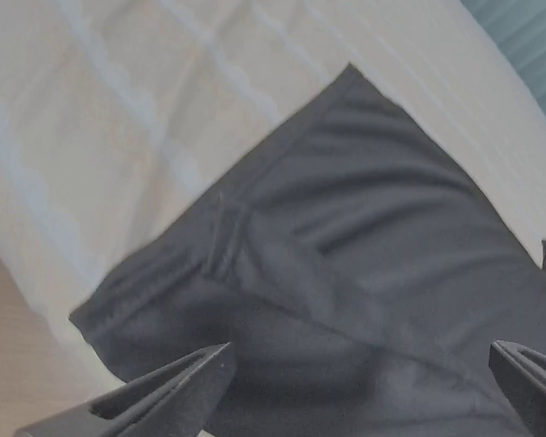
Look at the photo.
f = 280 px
Query: Tell me how far into the scene pixel (232, 45) sits, measured from the camera. I need it in m. No need to be exact. Return JSON.
Result: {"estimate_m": 0.20}
Query: Tell me how far into the scene pixel (410, 278) sits, measured from the camera. I need it in m. No need to be exact. Return JSON.
Result: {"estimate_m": 0.18}
Query: What's the distance to pixel (208, 395) from the camera position, in m? No need to be exact. Return JSON.
Result: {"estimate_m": 0.09}
Query: Which has the larger depth value, pixel (376, 32) or pixel (134, 219)? Return JSON.
Result: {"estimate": "pixel (376, 32)"}
Query: By what amount is pixel (394, 243) deeper than pixel (398, 393), in m? No need to be exact. Return JSON.
Result: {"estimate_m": 0.04}
Query: How far is it from pixel (398, 393) over to pixel (134, 219), in m? No need to be exact. Return JSON.
Result: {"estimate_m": 0.18}
